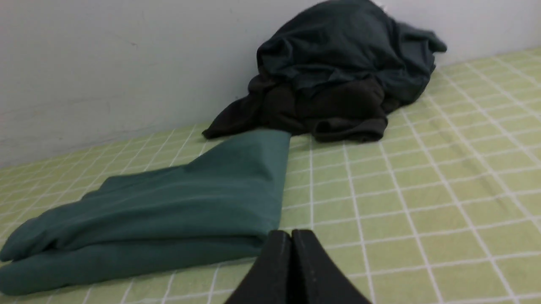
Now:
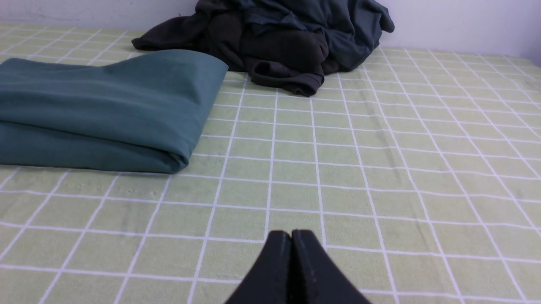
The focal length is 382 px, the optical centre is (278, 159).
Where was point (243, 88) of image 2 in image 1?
[310, 150]
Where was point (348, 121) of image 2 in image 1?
[427, 157]
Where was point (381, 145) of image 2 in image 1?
[473, 173]
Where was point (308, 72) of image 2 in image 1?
[368, 118]
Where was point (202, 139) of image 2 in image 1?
[284, 212]
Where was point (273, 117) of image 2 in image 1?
[346, 172]
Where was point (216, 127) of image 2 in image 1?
[294, 196]
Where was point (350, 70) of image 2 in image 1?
[412, 101]
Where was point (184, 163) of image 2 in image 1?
hidden
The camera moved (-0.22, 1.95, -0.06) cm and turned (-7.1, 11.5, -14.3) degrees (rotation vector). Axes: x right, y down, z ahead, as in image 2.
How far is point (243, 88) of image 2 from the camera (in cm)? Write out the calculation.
Same point in image 1: (310, 150)
Lens distortion: small
Corrected for the turn = (310, 150) rotated by (7.1, -11.5, 14.3) degrees = (241, 101)
Shift in y = 101 - 88 = 13 px
Pixels from centre = 101 - 159 = -58 px
Depth = (focal length * move down - pixels from centre * move ahead) / shift = (382 * 1.95 - (-58) * (-0.06)) / 13 = (744.9 - 3.48) / 13 = 741.42 / 13 = 57.0 cm
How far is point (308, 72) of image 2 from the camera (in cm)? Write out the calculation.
Same point in image 1: (368, 118)
Lens distortion: small
Corrected for the turn = (368, 118) rotated by (7.1, -11.5, 14.3) degrees = (304, 85)
Shift in y = 85 - 72 = 13 px
Pixels from centre = 85 - 159 = -74 px
Depth = (focal length * move down - pixels from centre * move ahead) / shift = (382 * 1.95 - (-74) * (-0.06)) / 13 = (744.9 - 4.44) / 13 = 740.46 / 13 = 57.0 cm
